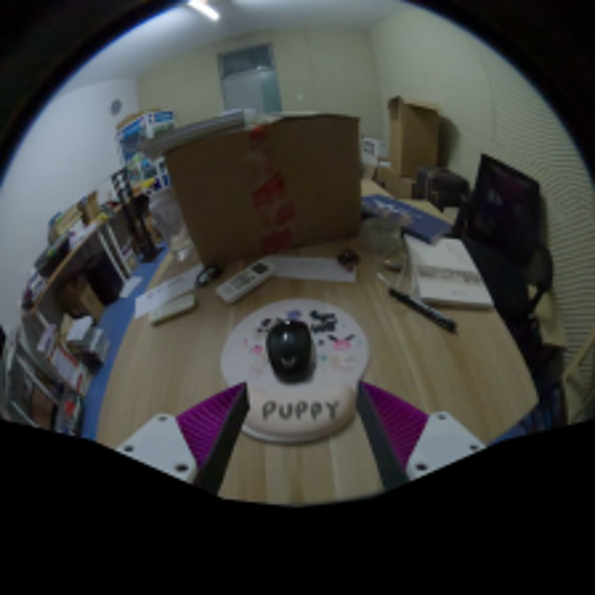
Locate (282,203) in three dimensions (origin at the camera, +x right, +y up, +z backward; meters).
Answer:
(-0.033, 0.205, -0.479)

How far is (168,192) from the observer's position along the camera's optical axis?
0.495 metres

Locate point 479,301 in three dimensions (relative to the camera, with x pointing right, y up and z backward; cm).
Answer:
(35.3, -0.9, -34.8)

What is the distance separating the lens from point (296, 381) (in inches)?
12.29

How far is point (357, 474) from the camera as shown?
0.208 metres

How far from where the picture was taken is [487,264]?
890 millimetres

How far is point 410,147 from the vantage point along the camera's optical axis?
1.535m

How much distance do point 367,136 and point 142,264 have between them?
11.881 feet

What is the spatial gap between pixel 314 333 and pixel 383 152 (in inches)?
133.49

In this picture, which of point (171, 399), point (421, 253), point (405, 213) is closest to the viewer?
point (171, 399)

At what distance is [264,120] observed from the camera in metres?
0.366

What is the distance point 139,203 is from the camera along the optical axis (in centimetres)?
213.4

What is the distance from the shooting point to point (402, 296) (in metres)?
0.394

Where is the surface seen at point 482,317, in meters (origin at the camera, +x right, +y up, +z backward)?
(0.355, -0.040, -0.339)

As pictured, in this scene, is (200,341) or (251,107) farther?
(251,107)

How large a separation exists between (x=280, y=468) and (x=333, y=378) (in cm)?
14.6

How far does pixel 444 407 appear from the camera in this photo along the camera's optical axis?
245 mm

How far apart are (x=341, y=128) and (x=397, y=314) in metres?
0.393

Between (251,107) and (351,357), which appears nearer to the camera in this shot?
(351,357)

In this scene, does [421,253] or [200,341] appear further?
[421,253]

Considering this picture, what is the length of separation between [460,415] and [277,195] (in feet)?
1.723

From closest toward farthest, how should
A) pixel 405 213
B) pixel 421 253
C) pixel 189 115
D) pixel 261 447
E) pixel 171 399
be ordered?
pixel 261 447, pixel 171 399, pixel 421 253, pixel 405 213, pixel 189 115

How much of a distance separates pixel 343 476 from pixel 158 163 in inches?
143.23
